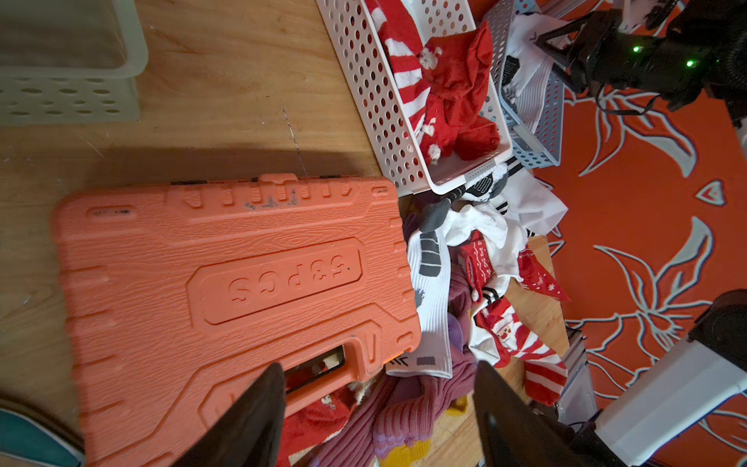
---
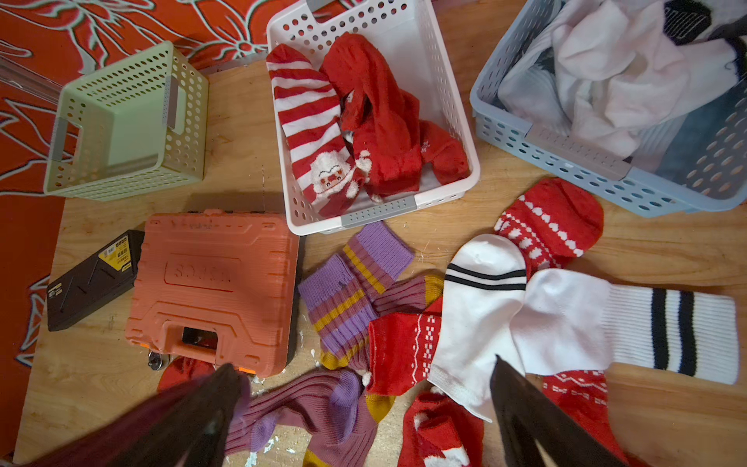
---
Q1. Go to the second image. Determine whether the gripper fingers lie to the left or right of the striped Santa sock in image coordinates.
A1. right

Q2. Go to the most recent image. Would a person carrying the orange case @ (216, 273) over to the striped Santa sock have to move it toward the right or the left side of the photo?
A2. right

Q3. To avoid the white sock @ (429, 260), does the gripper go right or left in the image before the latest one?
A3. left

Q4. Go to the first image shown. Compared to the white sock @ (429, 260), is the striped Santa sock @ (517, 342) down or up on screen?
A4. down

